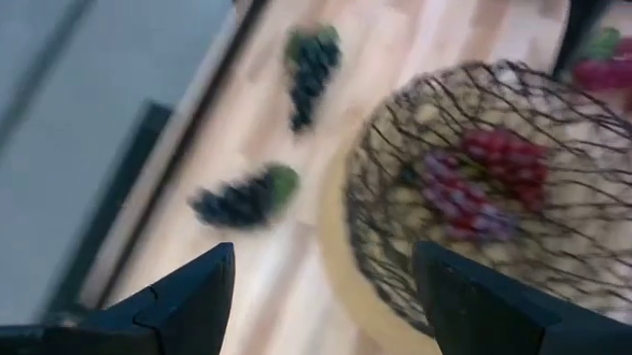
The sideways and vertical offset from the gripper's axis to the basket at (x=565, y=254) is 12.4 inches to the right and 5.8 inches down.
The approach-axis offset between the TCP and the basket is 10.4 inches.
